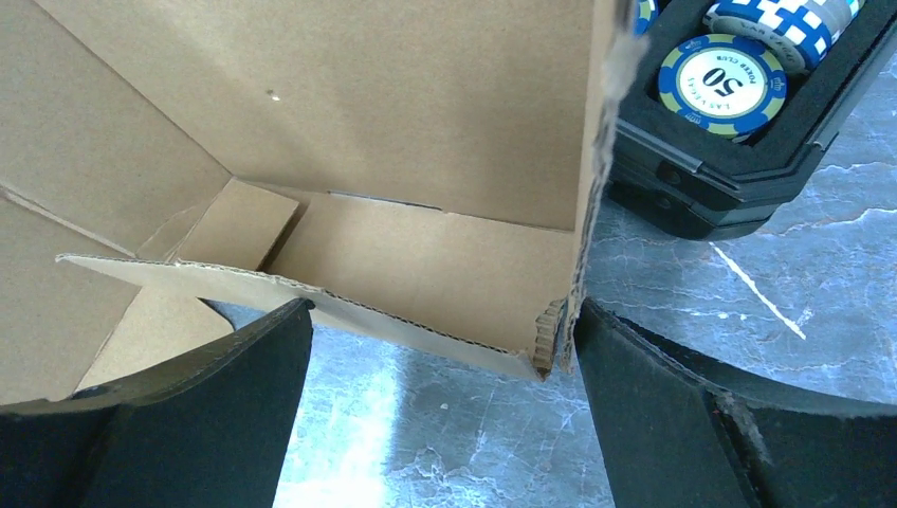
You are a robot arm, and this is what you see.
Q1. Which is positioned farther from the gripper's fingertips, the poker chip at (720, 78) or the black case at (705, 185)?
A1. the poker chip

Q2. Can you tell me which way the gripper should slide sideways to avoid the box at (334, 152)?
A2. right

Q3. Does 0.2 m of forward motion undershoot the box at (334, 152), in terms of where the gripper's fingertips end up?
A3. nope

